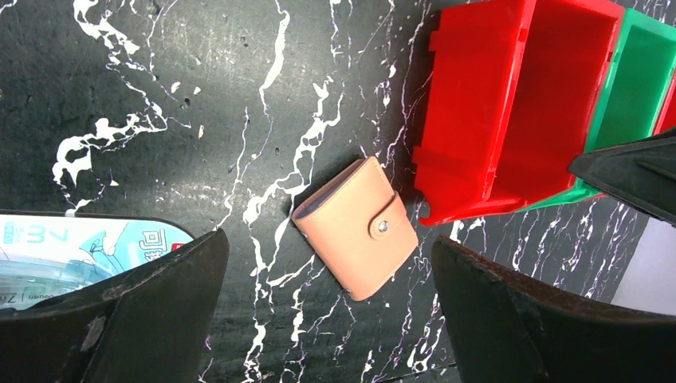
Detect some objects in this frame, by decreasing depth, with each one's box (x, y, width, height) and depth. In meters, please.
red plastic bin: [413, 0, 211, 225], 0.289 m
green plastic bin: [521, 9, 155, 202], 0.280 m
peach leather wallet: [292, 157, 126, 144], 0.268 m

